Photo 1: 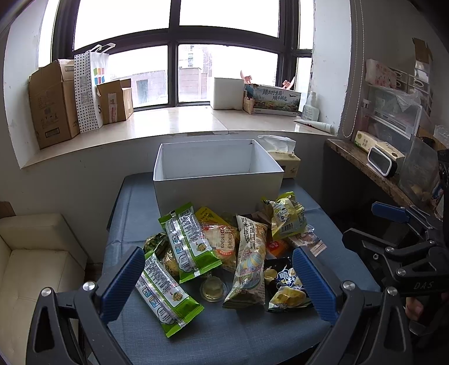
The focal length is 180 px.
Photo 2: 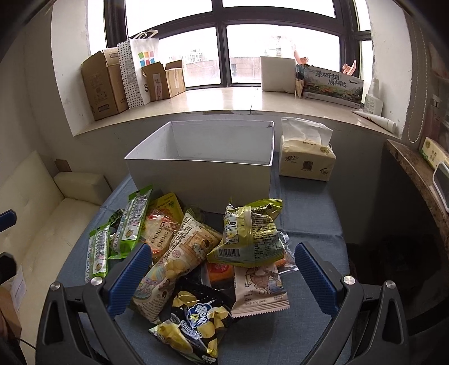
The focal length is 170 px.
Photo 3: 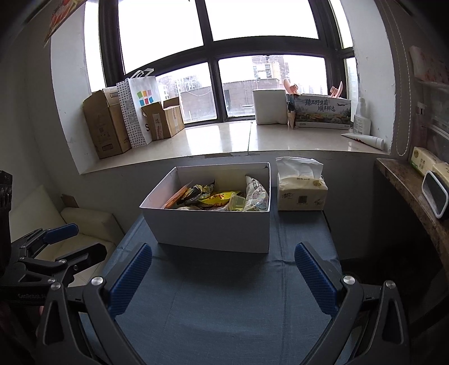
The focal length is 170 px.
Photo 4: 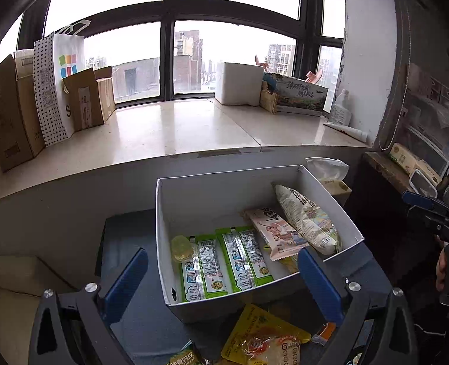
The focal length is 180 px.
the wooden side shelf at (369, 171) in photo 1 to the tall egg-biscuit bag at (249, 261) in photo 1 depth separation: 0.229 m
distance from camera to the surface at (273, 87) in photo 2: 0.667 m
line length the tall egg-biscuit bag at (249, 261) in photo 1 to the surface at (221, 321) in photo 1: 0.113 m
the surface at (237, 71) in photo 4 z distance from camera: 0.599 m
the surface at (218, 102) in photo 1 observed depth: 0.883 m
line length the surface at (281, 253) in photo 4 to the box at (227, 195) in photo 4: 0.152 m
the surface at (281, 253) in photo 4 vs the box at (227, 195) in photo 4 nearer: the surface at (281, 253) in photo 4
